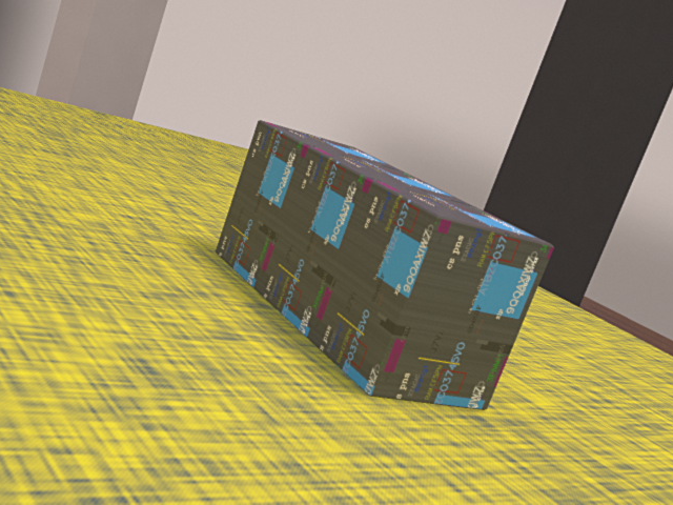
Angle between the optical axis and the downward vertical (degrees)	79
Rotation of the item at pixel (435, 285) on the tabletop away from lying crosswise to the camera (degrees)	60
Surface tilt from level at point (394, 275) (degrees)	90
